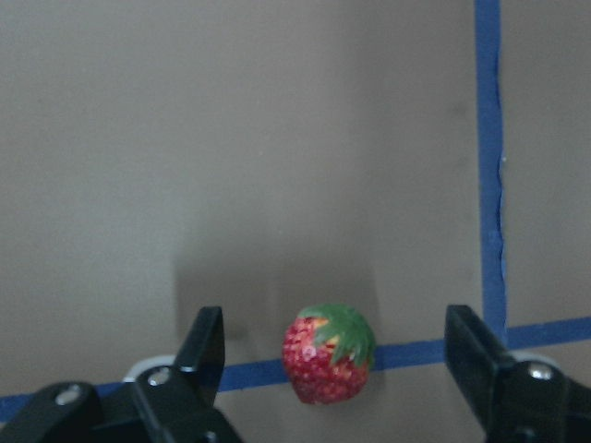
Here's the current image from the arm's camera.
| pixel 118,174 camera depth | 0.15m. |
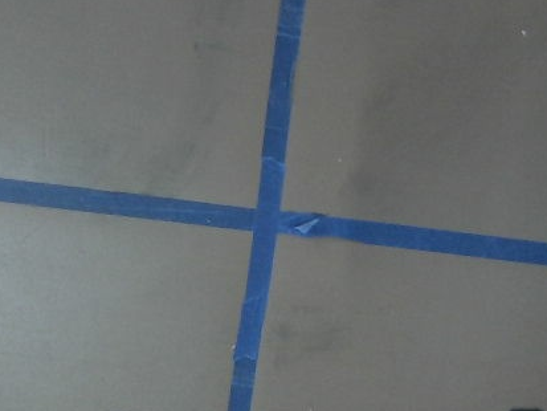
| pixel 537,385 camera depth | 0.27m. |
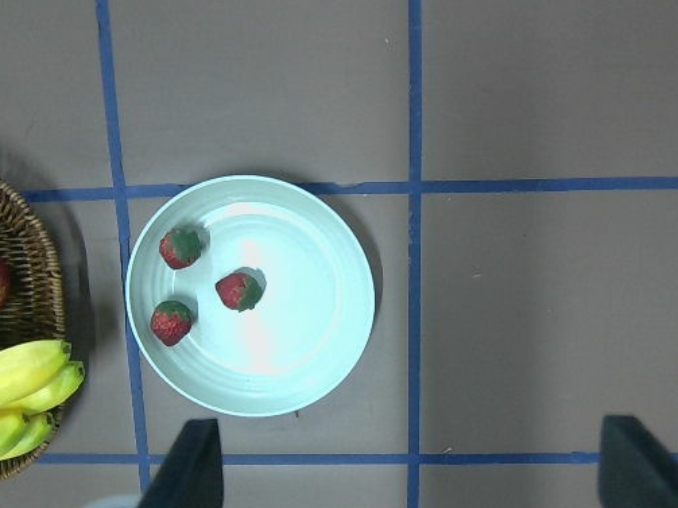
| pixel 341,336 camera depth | 0.51m. |
